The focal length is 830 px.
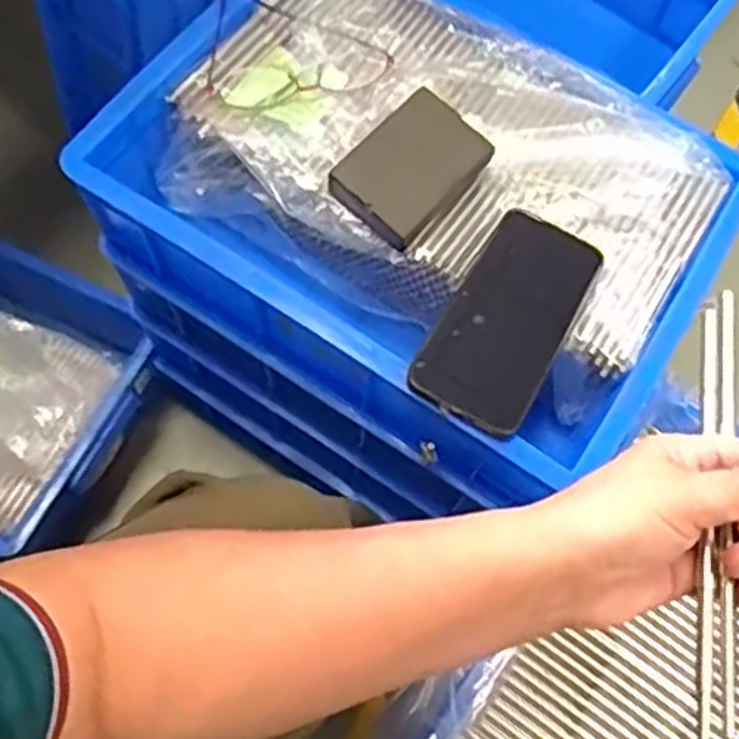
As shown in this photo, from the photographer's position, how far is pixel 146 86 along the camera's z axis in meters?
0.588

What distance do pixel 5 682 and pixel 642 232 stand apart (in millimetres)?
478

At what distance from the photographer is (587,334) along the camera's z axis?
543 mm

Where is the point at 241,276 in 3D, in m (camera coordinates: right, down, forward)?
(-0.084, -0.062, 0.556)

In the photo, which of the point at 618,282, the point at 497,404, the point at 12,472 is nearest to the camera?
the point at 497,404

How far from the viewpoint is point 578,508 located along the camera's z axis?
351 millimetres

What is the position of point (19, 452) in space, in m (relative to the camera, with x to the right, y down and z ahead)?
(-0.314, 0.074, 0.773)

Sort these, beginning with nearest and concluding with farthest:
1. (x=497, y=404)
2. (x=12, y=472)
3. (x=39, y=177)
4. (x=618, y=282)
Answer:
(x=497, y=404) < (x=618, y=282) < (x=12, y=472) < (x=39, y=177)

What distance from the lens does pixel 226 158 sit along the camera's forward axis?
60.0 cm

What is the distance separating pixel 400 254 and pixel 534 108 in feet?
0.525

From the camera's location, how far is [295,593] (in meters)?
0.338

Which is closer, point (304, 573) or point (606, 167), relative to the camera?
point (304, 573)

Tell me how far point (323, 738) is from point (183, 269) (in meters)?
0.468

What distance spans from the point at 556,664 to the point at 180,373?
1.458 feet

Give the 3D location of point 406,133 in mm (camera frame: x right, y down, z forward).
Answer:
(26, -162, 567)

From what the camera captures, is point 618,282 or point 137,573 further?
point 618,282

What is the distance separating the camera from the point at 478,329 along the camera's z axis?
0.523m

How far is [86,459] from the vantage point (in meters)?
0.790

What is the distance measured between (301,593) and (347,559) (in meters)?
0.023

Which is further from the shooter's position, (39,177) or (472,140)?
(39,177)

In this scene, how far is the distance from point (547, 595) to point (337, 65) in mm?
436

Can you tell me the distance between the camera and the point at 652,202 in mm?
586

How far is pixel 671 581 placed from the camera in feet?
1.231
